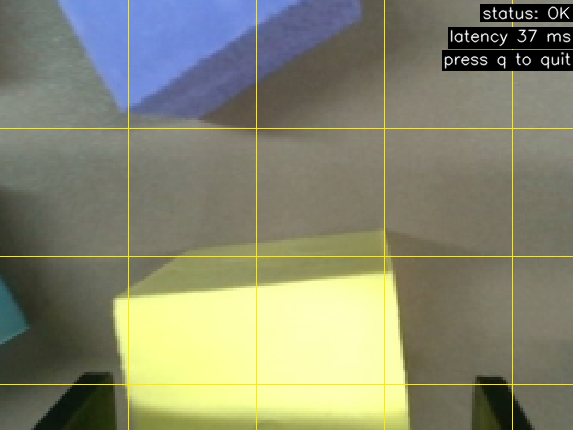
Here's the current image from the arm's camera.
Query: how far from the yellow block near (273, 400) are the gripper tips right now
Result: 3.6 centimeters
